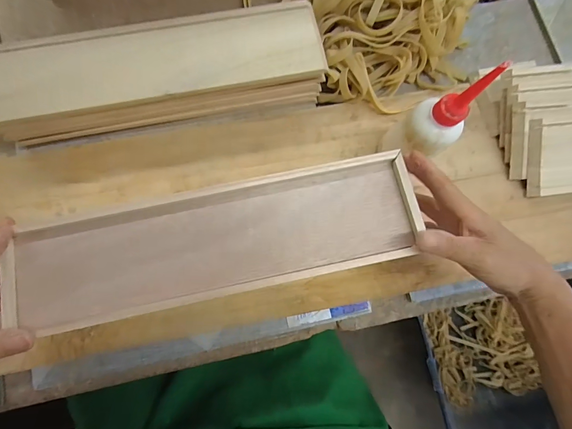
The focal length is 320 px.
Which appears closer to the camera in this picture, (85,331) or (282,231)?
(282,231)

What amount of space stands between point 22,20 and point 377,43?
493 millimetres

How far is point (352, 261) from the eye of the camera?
30.7 cm

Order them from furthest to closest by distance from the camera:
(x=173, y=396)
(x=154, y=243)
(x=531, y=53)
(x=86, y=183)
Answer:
(x=531, y=53) → (x=173, y=396) → (x=86, y=183) → (x=154, y=243)

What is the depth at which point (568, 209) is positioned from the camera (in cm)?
44.0

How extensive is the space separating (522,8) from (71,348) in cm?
78.1

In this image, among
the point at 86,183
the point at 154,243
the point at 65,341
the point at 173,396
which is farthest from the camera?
the point at 173,396

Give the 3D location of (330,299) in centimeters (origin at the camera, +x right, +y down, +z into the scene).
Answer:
(5.1, 10.1, 38.8)

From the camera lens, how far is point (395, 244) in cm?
31.8

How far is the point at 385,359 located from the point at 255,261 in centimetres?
96.0

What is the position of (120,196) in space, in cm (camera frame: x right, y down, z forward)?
(-20.6, -2.2, 38.1)

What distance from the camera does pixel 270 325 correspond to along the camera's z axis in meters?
0.381

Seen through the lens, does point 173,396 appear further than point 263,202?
Yes

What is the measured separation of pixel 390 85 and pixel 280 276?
318 millimetres

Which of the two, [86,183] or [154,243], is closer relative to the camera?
[154,243]

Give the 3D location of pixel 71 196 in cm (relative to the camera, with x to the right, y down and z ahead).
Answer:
(-26.5, -2.2, 37.2)

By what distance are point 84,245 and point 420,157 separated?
0.333 m

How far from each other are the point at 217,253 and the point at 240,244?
23 millimetres

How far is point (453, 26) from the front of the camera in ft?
1.415

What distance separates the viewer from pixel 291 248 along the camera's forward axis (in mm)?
305

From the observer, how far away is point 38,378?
13.40 inches

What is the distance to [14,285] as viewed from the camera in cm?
26.7

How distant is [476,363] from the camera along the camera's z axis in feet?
3.578
